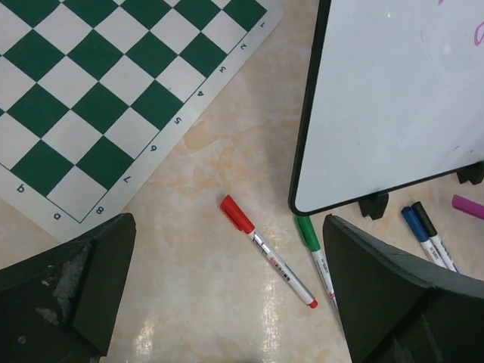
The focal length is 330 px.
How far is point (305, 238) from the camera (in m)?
0.331
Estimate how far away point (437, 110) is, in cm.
29.3
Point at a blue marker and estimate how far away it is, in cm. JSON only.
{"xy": [422, 234], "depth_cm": 36.2}
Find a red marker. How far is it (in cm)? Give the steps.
Pixel: (267, 249)
Opposite edges: (223, 199), (313, 308)
Apparent size = √((313 − 223)² + (308 − 199)²) = 141 px
Actual size ≈ 14.0 cm
Depth = focal length × actual size / apparent size = 330 × 14.0 / 141 = 32.8 cm
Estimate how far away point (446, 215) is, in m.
0.388
